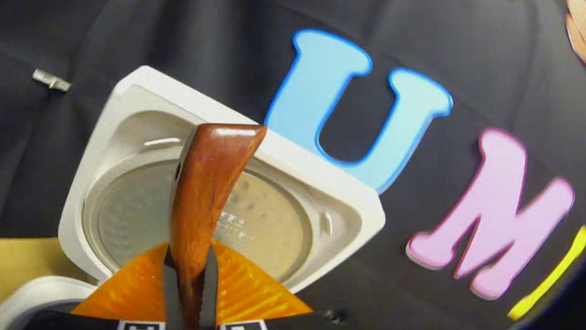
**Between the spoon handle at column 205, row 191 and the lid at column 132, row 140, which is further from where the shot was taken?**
lid

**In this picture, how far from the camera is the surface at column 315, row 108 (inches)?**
22

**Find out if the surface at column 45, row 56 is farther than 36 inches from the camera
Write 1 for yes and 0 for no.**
0

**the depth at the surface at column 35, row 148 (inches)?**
21

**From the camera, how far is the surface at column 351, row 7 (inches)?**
21

